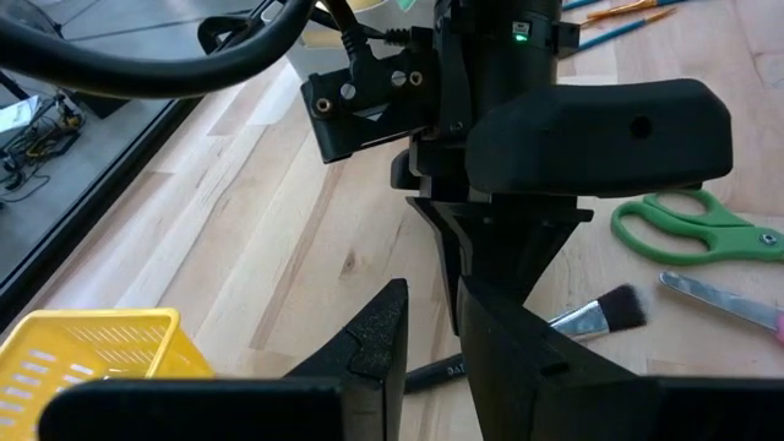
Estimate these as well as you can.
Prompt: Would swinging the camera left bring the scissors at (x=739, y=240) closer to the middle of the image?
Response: no

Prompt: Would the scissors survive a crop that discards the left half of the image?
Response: yes

